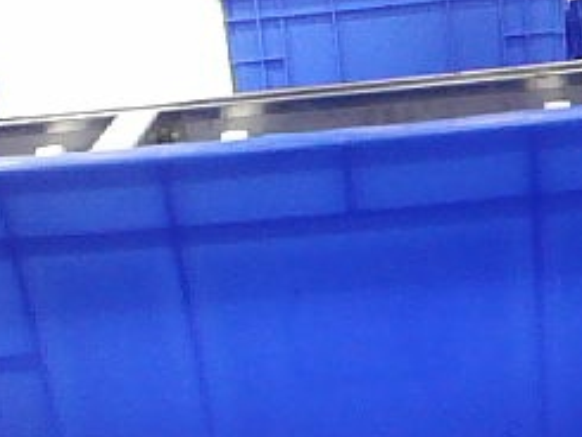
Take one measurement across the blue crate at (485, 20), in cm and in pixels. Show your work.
Actual span ≈ 42.8 cm
Edges: (228, 45), (564, 10)
Span in the image = √((564 - 228)² + (45 - 10)²) = 338 px
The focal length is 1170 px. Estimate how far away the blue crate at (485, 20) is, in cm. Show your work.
Depth = focal length · actual span / span in the image = 1170 · 42.8 / 338 = 148.2 cm
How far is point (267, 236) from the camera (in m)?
0.45
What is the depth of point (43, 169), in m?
0.44
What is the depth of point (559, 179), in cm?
43.6
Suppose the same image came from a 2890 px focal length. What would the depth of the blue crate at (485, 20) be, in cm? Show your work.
Depth = focal length · actual span / span in the image = 2890 · 42.8 / 338 = 366.0 cm
